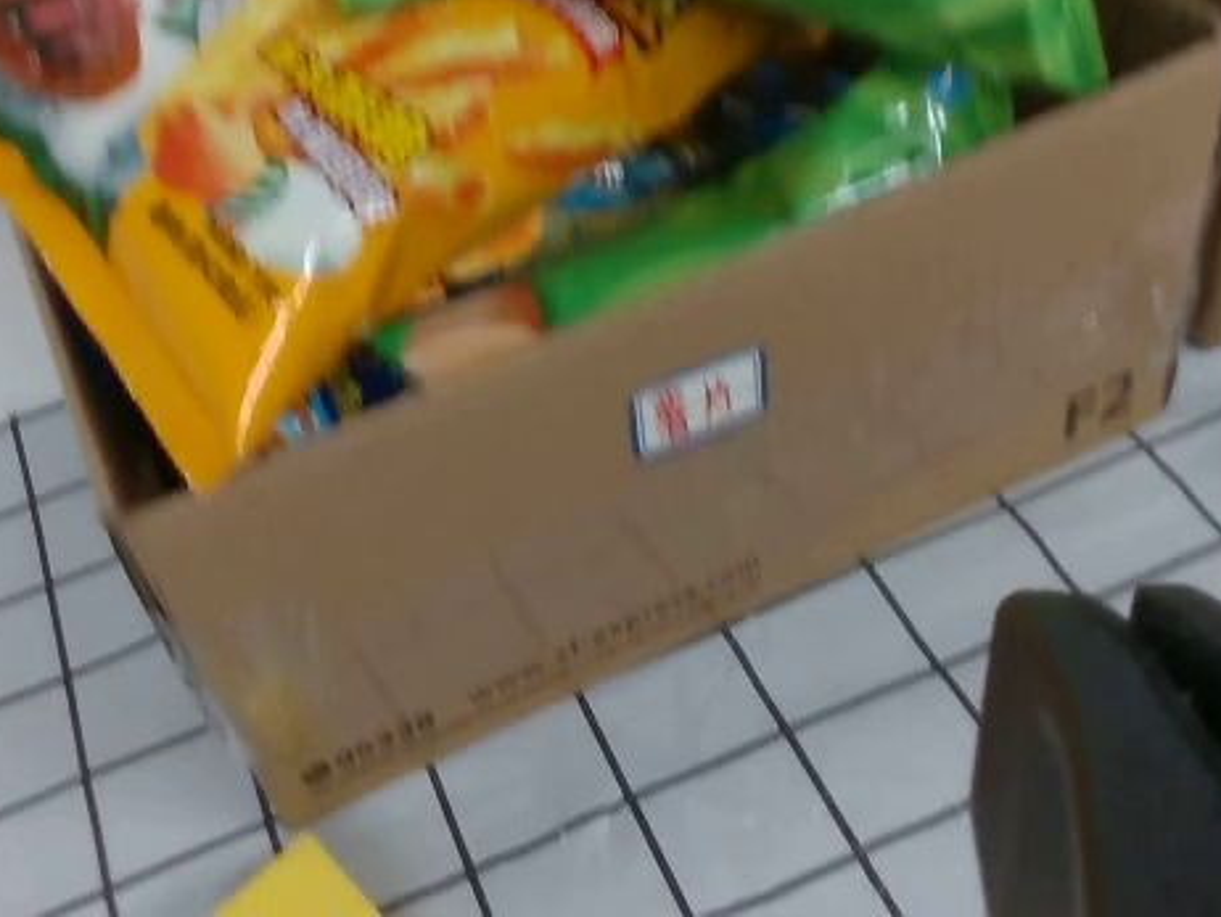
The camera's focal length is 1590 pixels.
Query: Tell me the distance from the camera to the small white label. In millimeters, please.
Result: That's 405 mm.
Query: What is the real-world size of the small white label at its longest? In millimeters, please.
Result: 38 mm.
